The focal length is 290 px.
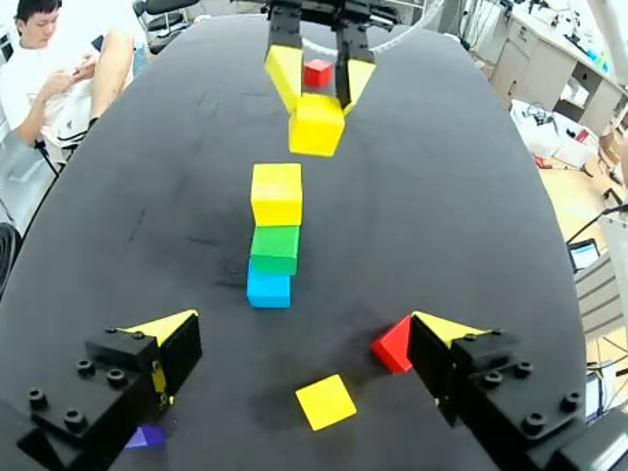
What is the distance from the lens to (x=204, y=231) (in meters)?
0.26

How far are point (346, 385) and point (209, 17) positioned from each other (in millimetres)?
843

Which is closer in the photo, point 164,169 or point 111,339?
point 111,339

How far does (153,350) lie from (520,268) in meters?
0.32

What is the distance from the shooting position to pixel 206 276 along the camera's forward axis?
0.24m

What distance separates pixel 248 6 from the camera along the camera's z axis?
1956 mm

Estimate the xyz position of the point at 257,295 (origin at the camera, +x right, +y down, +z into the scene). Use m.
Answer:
(-0.040, 0.044, 0.202)

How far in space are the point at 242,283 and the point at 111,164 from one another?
24.3cm

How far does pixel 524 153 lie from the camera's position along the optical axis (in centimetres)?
34.4

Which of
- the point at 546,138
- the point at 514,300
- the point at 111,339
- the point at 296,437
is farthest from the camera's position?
the point at 546,138

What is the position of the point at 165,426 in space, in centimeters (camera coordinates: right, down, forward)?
(-11.3, 15.4, 16.9)

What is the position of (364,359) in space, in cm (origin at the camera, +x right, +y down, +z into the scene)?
(4.0, 9.7, 21.1)

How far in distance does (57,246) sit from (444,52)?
76.0cm

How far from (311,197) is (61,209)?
313mm

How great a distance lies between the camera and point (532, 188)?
30.8 cm

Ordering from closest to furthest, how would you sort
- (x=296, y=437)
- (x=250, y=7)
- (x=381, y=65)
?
(x=296, y=437), (x=381, y=65), (x=250, y=7)

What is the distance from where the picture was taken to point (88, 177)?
284 millimetres

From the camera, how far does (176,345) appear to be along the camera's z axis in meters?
0.08

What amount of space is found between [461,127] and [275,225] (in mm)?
326

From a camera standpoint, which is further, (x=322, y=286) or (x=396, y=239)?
(x=396, y=239)

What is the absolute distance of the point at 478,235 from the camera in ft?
0.89

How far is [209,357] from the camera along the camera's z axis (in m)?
0.20

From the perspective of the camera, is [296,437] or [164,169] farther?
[164,169]
